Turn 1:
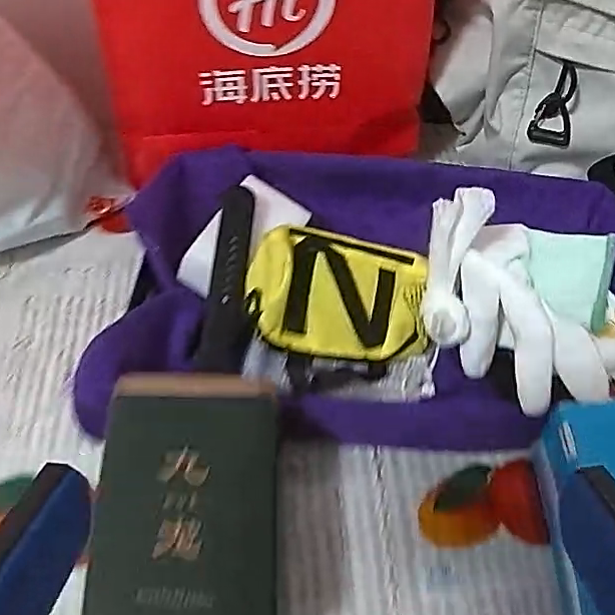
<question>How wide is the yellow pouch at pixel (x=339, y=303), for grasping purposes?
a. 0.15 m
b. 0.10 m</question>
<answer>b</answer>
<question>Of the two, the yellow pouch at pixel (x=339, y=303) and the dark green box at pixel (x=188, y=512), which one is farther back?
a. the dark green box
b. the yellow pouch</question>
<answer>b</answer>
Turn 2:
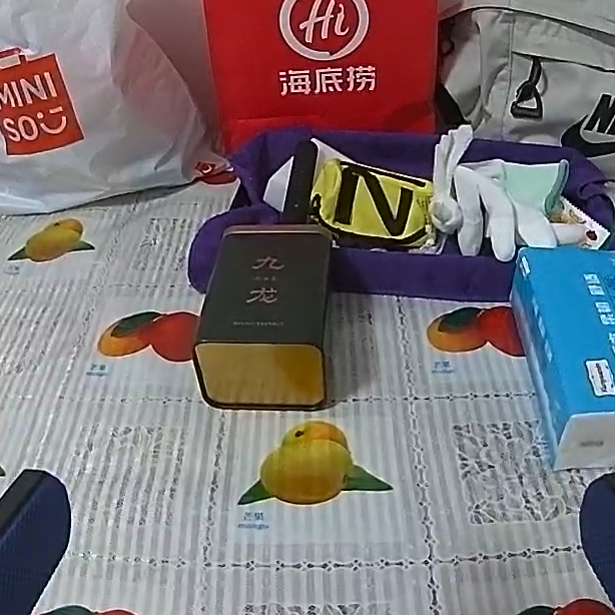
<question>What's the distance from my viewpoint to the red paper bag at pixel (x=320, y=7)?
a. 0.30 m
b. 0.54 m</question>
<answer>b</answer>
